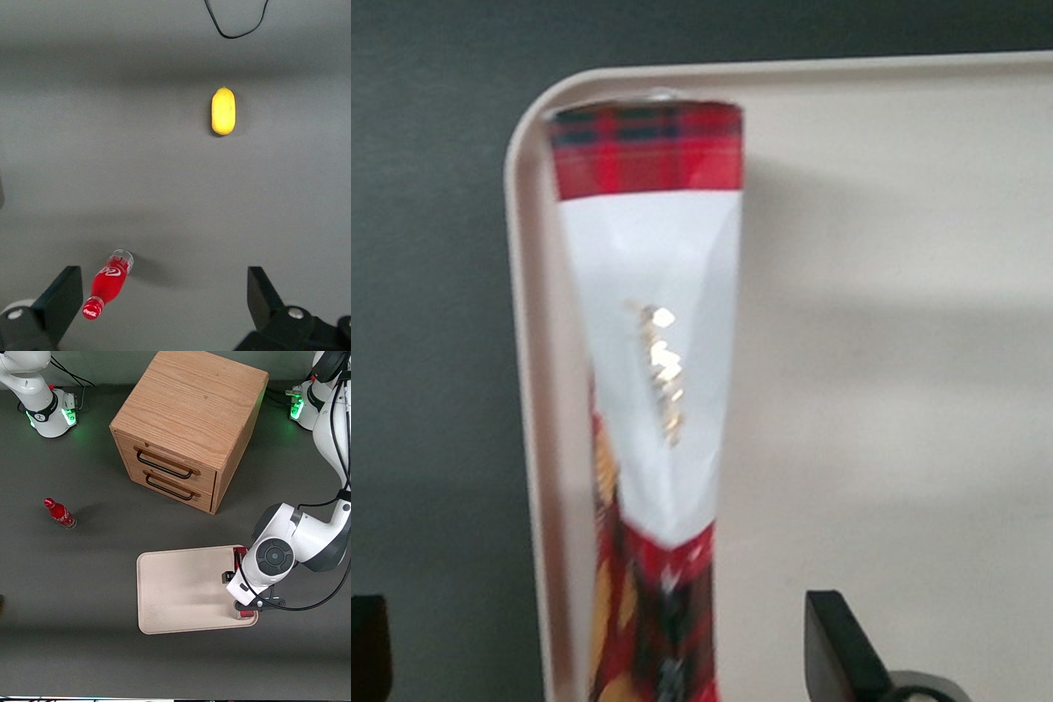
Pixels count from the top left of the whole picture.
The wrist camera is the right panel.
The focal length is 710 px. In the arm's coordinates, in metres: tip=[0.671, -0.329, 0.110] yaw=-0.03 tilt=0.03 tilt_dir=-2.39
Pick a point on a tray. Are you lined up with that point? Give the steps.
Tray: at (1006, 381)
Going straight down, the gripper lands at: (594, 585)
Error right in the image ≈ 0.142 m
Error up in the image ≈ 0.029 m
Image right, in the arm's axes = (cos(yaw), sin(yaw)) = (cos(-0.03), sin(-0.03)) = (1.000, -0.030)
Image up, in the arm's axes = (-sin(yaw), cos(yaw)) = (0.030, 1.000)
Move = error right × image right + error up × image up = 0.142 × (1.000, -0.030) + 0.029 × (0.030, 1.000) = (0.143, 0.025) m
Goal = tip + move = (0.671, -0.329) + (0.143, 0.025) = (0.814, -0.304) m
Length of the move = √(0.143² + 0.025²) = 0.145 m
Lined up (within 0.02 m)? 0.145 ≥ 0.02, so no
